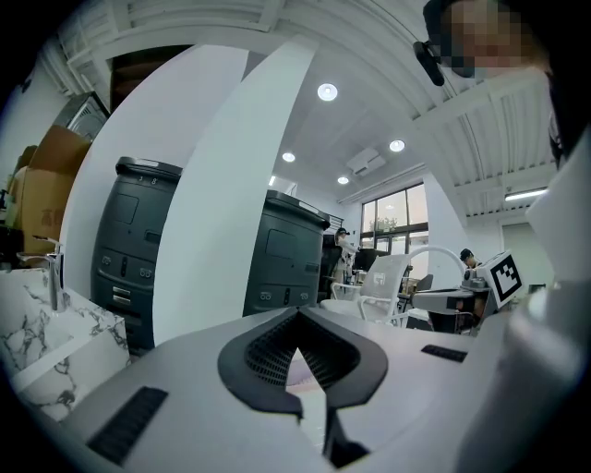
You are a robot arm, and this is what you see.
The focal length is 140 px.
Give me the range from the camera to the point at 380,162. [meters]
4.514 meters.
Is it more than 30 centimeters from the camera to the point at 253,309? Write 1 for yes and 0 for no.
1
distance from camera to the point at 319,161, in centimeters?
545.9 centimeters.
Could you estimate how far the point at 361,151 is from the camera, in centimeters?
445.4 centimeters.
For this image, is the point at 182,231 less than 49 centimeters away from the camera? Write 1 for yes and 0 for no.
1
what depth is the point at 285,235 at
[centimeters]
68.2 centimeters.
